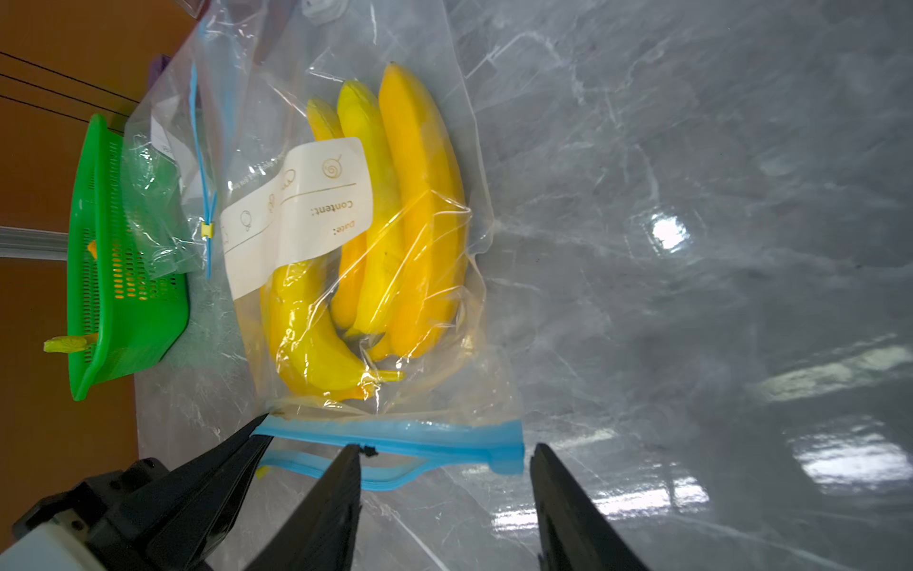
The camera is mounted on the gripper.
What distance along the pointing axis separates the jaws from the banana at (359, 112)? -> ~152 millimeters.
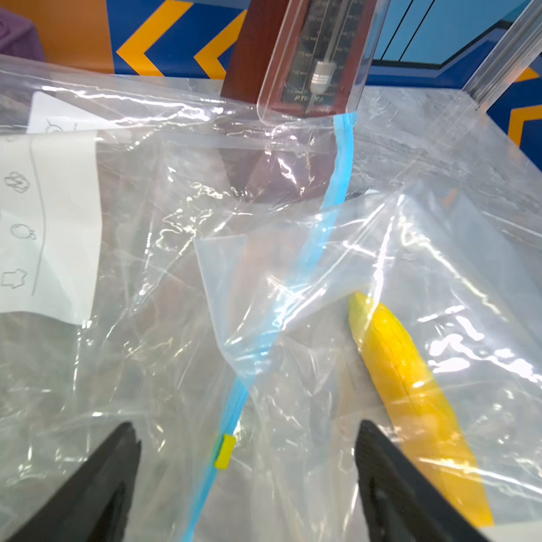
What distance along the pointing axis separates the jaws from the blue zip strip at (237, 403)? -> ~64 millimeters.
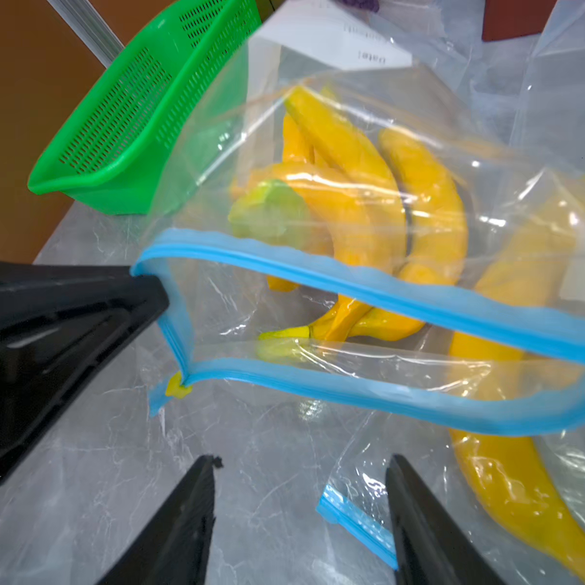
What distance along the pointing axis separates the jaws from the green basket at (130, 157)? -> ~281 millimeters.
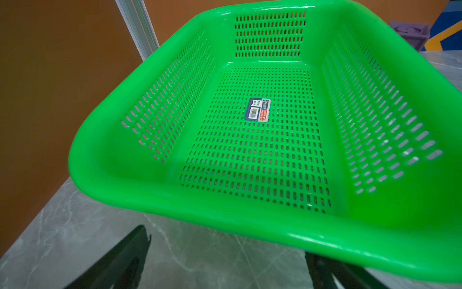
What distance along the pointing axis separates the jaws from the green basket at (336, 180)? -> ~78 millimeters.
